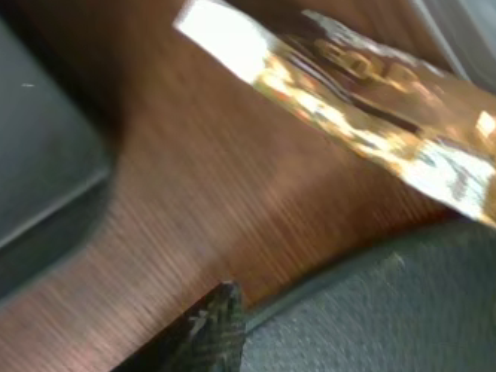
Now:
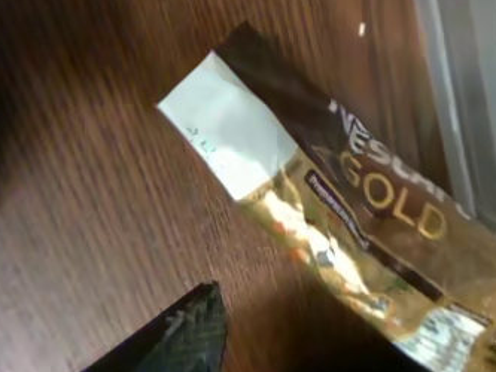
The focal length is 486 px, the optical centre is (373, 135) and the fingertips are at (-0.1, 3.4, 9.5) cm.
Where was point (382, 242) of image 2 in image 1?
[362, 97]
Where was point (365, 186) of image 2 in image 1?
[343, 62]
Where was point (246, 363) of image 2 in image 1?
[322, 235]
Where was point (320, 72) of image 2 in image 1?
[311, 0]
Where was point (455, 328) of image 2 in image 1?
[456, 165]
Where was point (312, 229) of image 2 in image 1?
[302, 93]
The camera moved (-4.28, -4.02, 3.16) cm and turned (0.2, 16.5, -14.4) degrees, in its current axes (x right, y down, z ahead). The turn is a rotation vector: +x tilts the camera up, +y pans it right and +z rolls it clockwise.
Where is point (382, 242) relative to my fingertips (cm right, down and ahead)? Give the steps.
Match in image 1: (362, 97)
Lens distortion: small
Corrected for the turn = (362, 97) rotated by (-0.2, -16.5, 14.4) degrees = (229, 77)
Parallax in y = 77 - 242 = -165 px
Pixels from centre = 77 - 135 = -58 px
Depth = (focal length × move down - pixels from centre × move ahead) / parallax = (486 × (-4.02) - (-58) × 3.16) / (-165) = (-1953.72 - (-183.28)) / (-165) = -1770.44 / (-165) = 10.7 cm
Right of the camera = (x - centre x) × depth / focal length = (382 - 373) × 10.7 / 486 = 0.2 cm
Down from the camera = (y - centre y) × depth / focal length = (242 - 135) × 10.7 / 486 = 2.4 cm
Offset = (right, down, depth) - fingertips = (0.2, 2.4, 10.7) - (-0.1, 3.4, 9.5) = (0.3, -1.0, 1.2) cm
Between the fingers? maybe
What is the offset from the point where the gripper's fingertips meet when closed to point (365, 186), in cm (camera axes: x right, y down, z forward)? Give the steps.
Match in image 1: (343, 62)
Lens distortion: small
Corrected for the turn = (343, 62) rotated by (-0.2, -16.5, 14.4) degrees = (218, 36)
Parallax in y = 36 - 186 = -150 px
Pixels from centre = 36 - 135 = -99 px
Depth = (focal length × move down - pixels from centre × move ahead) / parallax = (486 × (-4.02) - (-99) × 3.16) / (-150) = (-1953.72 - (-312.84)) / (-150) = -1640.88 / (-150) = 10.9 cm
Right of the camera = (x - centre x) × depth / focal length = (365 - 373) × 10.9 / 486 = -0.2 cm
Down from the camera = (y - centre y) × depth / focal length = (186 - 135) × 10.9 / 486 = 1.1 cm
Offset = (right, down, depth) - fingertips = (-0.2, 1.1, 10.9) - (-0.1, 3.4, 9.5) = (-0.1, -2.3, 1.4) cm
Between the fingers? no
